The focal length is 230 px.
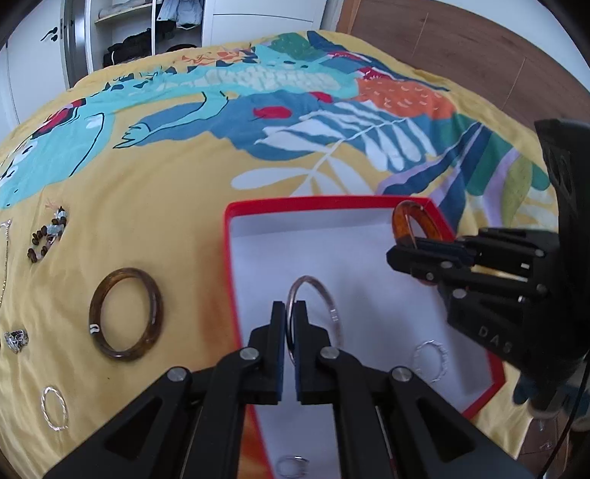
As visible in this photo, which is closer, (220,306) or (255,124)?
(220,306)

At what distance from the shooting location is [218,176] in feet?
0.747

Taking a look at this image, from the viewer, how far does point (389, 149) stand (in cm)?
32.5

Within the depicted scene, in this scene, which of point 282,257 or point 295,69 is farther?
point 295,69

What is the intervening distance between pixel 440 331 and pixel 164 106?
1.666ft

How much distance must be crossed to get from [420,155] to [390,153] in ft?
0.219

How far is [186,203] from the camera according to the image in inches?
7.97

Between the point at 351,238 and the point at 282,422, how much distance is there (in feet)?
0.543

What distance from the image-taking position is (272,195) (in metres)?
0.224

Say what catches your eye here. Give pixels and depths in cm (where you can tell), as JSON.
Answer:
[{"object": "dark brown bangle", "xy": [125, 314]}, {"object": "thin chain", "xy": [0, 267]}, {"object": "bead bracelet", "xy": [49, 238]}, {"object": "twisted silver ring", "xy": [54, 408]}, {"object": "thin clear bangle", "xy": [330, 302]}, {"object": "red box", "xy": [227, 233], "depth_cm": 15.6}]

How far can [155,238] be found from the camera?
0.177 m

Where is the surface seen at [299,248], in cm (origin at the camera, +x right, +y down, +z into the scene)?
(0.4, 0.7, 19.8)

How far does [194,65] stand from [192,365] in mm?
766

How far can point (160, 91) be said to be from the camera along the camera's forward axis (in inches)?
14.23

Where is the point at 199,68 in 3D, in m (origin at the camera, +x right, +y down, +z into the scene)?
(-0.263, -0.484, 0.485)

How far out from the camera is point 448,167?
0.322m

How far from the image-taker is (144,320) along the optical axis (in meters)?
0.139

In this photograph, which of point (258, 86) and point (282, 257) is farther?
point (258, 86)
